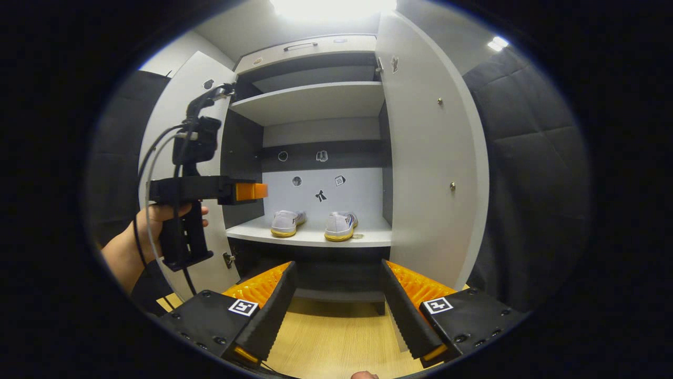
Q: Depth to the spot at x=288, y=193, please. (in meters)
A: About 0.655 meters.
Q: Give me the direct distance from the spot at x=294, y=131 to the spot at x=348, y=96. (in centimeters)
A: About 29.8 centimeters.
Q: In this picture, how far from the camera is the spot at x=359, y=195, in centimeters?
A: About 63.8 centimeters.
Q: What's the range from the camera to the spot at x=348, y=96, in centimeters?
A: About 42.9 centimeters.
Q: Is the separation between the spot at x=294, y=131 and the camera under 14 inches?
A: No.
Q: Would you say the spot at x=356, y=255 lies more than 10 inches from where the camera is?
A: Yes.
